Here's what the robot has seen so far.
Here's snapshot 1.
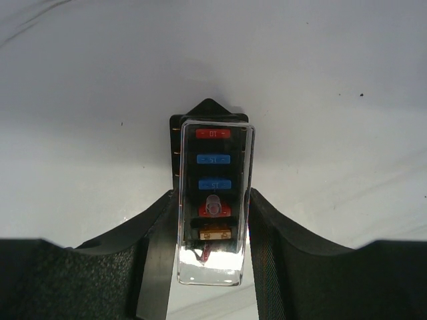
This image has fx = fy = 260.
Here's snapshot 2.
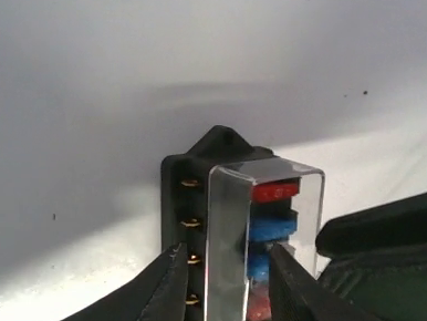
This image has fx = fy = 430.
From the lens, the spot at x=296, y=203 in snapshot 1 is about 199 mm away.
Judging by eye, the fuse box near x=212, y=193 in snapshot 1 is 150 mm from the camera.
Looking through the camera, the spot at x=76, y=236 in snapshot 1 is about 190 mm away.
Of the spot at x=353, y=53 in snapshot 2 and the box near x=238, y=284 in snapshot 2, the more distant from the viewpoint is the spot at x=353, y=53 in snapshot 2.
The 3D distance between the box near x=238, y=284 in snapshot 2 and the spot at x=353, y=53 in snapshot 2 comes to 133 mm.
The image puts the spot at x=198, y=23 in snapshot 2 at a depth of 164 mm.
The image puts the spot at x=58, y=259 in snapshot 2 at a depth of 147 mm.
